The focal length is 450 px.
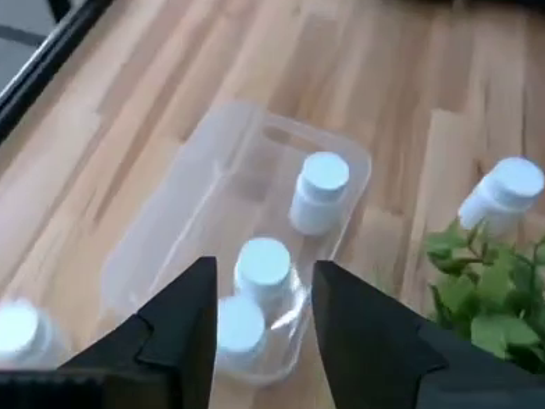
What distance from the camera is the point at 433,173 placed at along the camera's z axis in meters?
0.449

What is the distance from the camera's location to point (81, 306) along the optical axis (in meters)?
0.356

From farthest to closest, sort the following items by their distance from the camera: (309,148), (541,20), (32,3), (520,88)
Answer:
1. (32,3)
2. (541,20)
3. (520,88)
4. (309,148)

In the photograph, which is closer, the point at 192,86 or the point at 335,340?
the point at 335,340

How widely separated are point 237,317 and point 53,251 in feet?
0.650

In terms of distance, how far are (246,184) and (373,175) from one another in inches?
4.79

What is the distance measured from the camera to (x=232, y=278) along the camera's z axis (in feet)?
1.237

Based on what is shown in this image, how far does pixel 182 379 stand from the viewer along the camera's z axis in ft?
0.213

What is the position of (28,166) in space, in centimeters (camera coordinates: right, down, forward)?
(-24.1, -3.8, 42.3)

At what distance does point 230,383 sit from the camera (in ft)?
1.096

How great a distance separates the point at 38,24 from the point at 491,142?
200.6 cm

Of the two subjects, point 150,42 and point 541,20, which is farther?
point 541,20

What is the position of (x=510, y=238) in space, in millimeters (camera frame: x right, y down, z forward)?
(209, 30, 416)

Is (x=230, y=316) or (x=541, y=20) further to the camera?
(x=541, y=20)

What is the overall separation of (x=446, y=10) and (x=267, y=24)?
0.745 ft

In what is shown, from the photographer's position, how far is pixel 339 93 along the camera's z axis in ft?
1.638

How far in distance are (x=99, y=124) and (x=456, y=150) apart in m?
0.365

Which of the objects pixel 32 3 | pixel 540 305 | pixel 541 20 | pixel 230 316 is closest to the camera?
pixel 540 305

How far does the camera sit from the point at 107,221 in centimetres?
39.9

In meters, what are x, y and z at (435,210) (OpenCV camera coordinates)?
(0.148, 0.006, 0.427)

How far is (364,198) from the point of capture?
1.407 feet

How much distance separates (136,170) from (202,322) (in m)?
0.372

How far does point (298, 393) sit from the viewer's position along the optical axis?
335 millimetres
